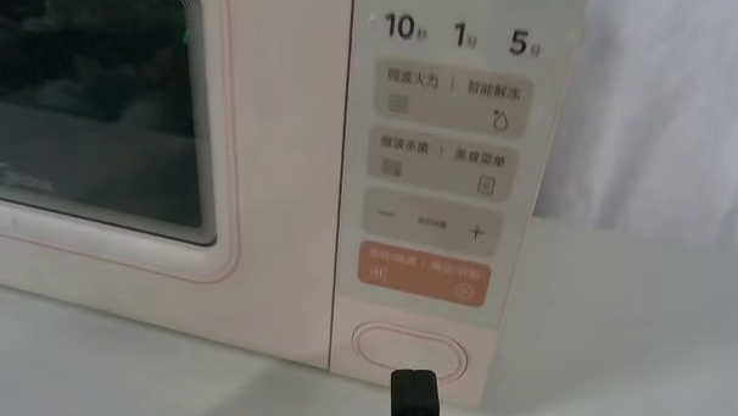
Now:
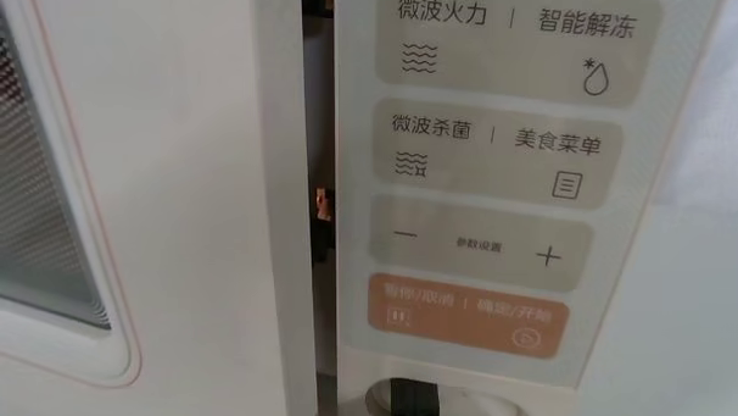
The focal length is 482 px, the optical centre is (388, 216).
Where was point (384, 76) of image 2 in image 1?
[377, 112]
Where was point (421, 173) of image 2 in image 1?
[398, 174]
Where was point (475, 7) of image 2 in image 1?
[431, 77]
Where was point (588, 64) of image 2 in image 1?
[496, 112]
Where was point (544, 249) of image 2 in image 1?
[474, 227]
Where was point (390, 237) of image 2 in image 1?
[376, 215]
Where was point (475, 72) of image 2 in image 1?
[431, 113]
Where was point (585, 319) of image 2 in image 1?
[501, 277]
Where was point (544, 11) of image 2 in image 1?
[471, 82]
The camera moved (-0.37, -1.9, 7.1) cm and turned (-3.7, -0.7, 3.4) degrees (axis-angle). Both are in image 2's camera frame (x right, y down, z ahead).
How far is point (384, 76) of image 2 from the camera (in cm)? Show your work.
Match in image 1: (377, 112)
Lens distortion: small
Corrected for the turn = (377, 112) rotated by (3.7, 0.7, -3.4) degrees = (376, 80)
Disparity in x = 376 − 384 = -8 px, too small to triangulate
Depth ≈ 11.1 cm
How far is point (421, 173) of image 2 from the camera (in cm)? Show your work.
Match in image 1: (398, 174)
Lens distortion: small
Corrected for the turn = (398, 174) rotated by (3.7, 0.7, -3.4) degrees = (401, 142)
Disparity in y = 142 − 173 = -31 px
Pixels from centre = 142 − 216 = -74 px
Depth = (focal length × move down − pixels from centre × move ahead) / disparity = (482 × (-1.9) − (-74) × 7.1) / (-31) = (-915.8 − (-525.4)) / (-31) = -390.4 / (-31) = 12.6 cm
